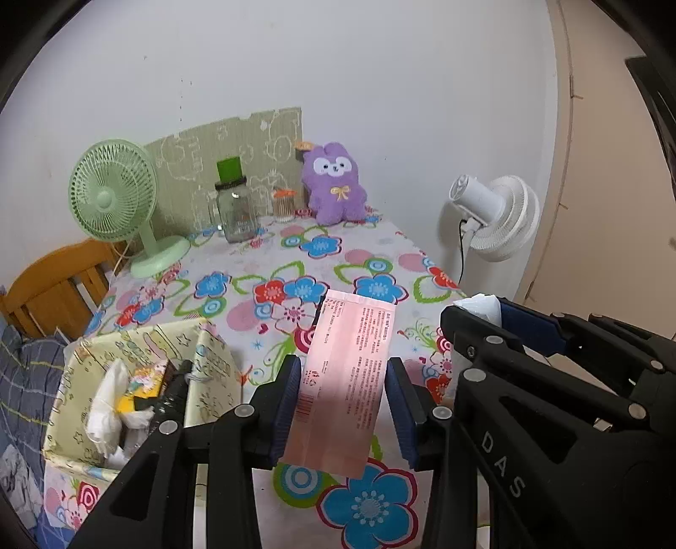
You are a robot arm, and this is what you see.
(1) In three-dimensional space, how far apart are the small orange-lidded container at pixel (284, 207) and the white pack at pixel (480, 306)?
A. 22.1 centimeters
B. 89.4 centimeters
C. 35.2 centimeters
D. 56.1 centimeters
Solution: D. 56.1 centimeters
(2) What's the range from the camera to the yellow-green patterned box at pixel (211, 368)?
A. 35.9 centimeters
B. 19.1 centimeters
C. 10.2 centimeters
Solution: B. 19.1 centimeters
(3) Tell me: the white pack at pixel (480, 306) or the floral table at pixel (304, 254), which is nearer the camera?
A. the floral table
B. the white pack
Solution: B. the white pack
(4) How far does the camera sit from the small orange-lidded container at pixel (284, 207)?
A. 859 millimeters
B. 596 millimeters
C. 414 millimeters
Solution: B. 596 millimeters
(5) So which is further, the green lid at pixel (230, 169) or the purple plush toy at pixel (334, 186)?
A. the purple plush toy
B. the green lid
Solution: A. the purple plush toy
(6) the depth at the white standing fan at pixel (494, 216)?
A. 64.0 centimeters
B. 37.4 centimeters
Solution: A. 64.0 centimeters
